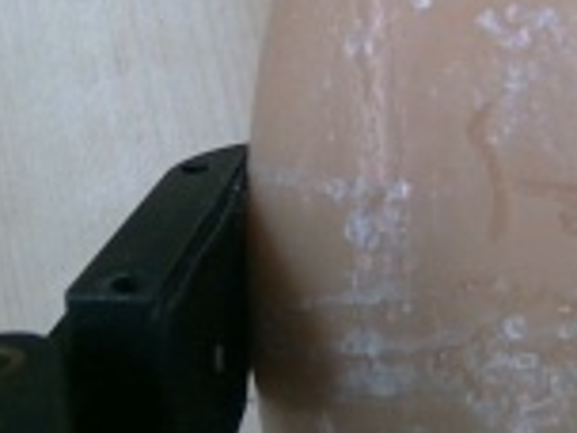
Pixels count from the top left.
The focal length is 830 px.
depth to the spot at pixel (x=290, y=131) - 76 mm
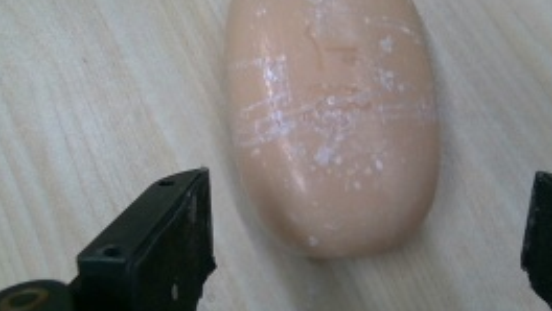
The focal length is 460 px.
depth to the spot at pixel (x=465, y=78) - 141 mm
